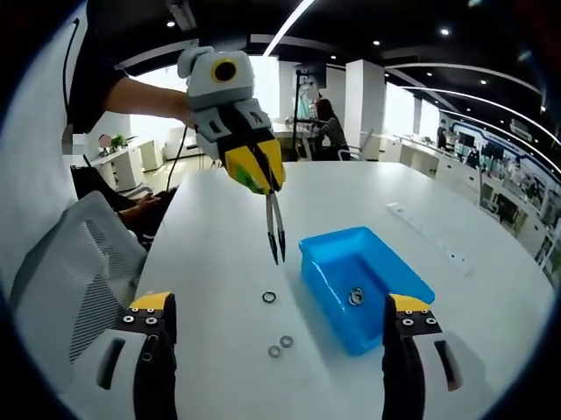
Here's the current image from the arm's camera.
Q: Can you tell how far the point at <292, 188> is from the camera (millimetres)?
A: 535 mm.
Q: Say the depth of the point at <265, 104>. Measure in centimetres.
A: 357.8 cm.
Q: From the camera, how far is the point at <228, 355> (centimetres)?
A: 15.0 cm.
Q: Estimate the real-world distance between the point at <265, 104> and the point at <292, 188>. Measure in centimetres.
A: 386.2 cm.
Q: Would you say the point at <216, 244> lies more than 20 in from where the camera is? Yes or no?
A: No.
